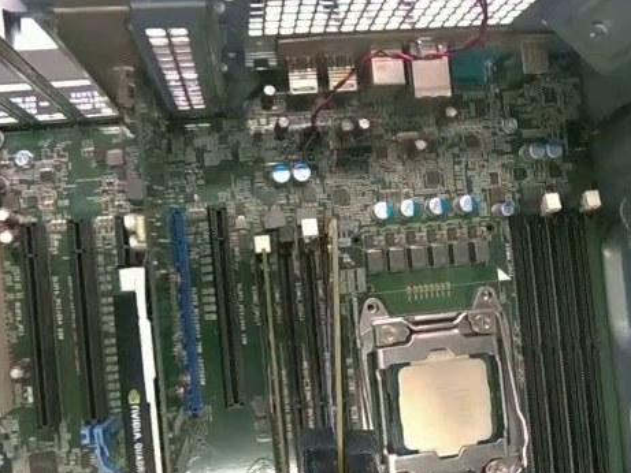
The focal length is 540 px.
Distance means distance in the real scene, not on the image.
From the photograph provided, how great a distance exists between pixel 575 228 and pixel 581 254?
13 mm

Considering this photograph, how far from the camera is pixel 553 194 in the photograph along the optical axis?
0.25 m

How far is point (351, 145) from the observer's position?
25.8 cm

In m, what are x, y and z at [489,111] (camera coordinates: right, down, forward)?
(0.085, -0.062, 0.269)

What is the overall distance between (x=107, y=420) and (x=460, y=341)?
6.42 inches

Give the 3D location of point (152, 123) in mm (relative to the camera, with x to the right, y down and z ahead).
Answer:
(-59, -41, 196)

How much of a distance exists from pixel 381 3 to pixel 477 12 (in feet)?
0.14

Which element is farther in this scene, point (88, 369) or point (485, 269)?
point (485, 269)

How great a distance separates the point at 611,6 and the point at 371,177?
11.5cm

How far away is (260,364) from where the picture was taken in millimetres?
247

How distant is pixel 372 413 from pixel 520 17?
0.18m

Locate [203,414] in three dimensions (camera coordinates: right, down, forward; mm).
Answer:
(-51, 81, 244)

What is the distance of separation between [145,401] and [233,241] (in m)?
0.09

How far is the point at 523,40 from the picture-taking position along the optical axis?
0.25 m

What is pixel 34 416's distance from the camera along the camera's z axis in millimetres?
234

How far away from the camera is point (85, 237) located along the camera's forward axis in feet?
0.77

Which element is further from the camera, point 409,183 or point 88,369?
point 409,183

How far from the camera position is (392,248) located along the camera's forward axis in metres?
0.25

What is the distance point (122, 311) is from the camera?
0.574 ft

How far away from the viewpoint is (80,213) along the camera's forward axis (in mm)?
241
